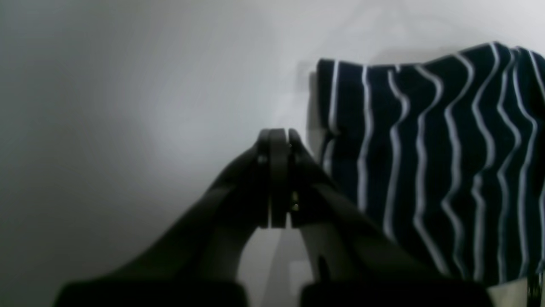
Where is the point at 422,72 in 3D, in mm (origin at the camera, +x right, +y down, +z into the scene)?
(130, -74, 205)

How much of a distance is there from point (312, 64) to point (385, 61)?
0.231ft

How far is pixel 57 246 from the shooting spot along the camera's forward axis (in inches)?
6.18

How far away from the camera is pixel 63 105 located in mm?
179

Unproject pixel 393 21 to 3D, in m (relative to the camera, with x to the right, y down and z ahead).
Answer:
(0.115, -0.133, 0.228)

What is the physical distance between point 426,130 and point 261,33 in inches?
6.70

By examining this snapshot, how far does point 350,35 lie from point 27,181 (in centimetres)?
28.9

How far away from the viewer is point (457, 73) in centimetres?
20.2

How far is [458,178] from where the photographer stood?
0.190 m

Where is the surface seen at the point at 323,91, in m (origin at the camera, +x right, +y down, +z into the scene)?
(0.039, -0.054, 0.195)

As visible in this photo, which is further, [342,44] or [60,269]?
[342,44]

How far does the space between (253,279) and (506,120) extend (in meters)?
0.254

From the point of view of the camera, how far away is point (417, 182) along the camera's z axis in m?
0.187

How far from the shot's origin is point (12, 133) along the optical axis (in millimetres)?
170

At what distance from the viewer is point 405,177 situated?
0.617 feet

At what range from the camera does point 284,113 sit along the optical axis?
194mm

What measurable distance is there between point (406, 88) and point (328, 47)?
0.079 metres

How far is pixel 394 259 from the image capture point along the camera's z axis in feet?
0.171

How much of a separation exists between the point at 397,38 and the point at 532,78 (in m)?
0.129
